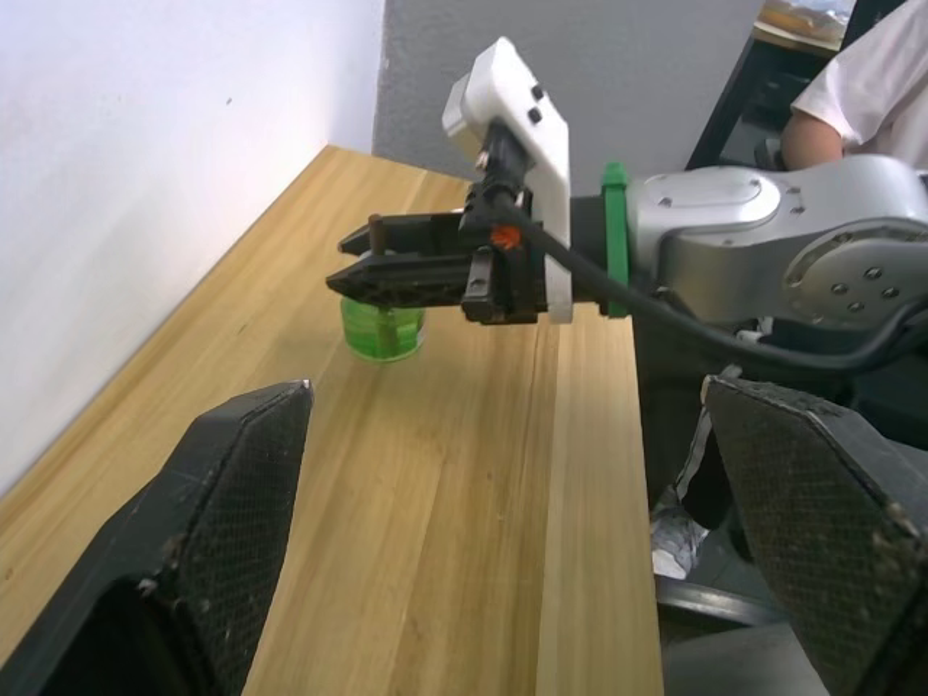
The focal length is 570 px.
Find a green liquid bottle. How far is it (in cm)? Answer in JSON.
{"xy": [379, 334], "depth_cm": 30.0}
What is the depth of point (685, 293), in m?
0.24
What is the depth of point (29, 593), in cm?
21.6
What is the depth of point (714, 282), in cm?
22.7
